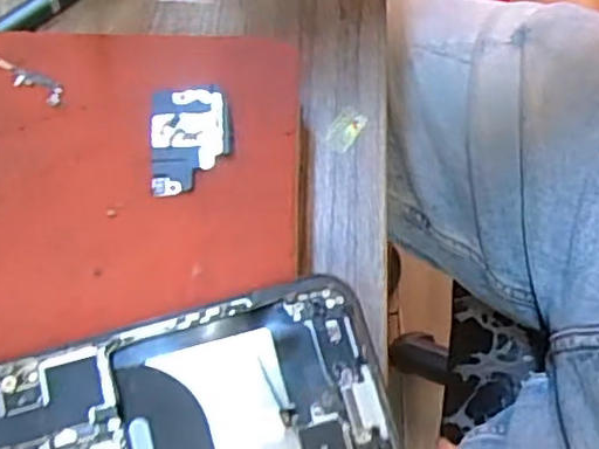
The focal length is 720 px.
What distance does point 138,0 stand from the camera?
0.262m

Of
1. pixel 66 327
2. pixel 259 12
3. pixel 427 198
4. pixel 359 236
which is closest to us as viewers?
pixel 66 327

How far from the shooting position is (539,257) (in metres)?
0.426

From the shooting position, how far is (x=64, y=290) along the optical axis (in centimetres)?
19.2

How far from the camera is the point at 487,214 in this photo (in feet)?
1.460

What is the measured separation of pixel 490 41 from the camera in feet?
1.474

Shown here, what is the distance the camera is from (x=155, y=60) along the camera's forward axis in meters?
0.211

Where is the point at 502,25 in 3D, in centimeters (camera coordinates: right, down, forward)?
(12.7, -12.4, 44.9)

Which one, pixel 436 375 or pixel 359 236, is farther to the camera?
pixel 436 375

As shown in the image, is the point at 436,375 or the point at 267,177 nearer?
the point at 267,177

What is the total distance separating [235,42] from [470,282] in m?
0.314

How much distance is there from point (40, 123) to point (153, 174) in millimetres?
37

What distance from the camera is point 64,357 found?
180 millimetres

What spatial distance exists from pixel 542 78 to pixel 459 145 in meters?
0.063

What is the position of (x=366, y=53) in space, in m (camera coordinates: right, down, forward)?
(0.024, -0.060, 0.255)

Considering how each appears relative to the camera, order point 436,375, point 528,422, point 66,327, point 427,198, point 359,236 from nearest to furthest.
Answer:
1. point 66,327
2. point 359,236
3. point 528,422
4. point 427,198
5. point 436,375

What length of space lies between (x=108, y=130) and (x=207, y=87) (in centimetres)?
3.0

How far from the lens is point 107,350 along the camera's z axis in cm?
18.1

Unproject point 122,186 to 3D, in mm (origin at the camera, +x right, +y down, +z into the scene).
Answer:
(-48, -10, 199)

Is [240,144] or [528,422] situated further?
[528,422]

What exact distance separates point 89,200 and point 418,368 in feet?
2.348

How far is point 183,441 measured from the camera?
0.179 meters

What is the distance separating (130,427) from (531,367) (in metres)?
0.381
